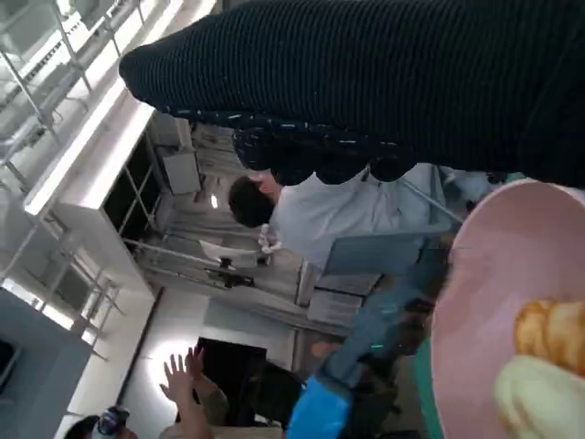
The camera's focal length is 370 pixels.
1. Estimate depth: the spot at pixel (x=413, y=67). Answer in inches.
2.7 inches, roughly.
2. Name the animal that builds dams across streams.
The beaver
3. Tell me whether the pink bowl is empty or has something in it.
It has something in it.
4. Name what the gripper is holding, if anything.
Nothing that can be clearly seen
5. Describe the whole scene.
The view is turned on its side and shows an indoor workspace with metal racks, bright lights and some people in the background. A pink bowl with bread-like items in it is at the right, and a dark ribbed gripper finger stretches across the top. A blurry blue and grey object is near the bottom middle.
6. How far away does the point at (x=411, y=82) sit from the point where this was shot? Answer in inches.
Roughly 2.7 inches.
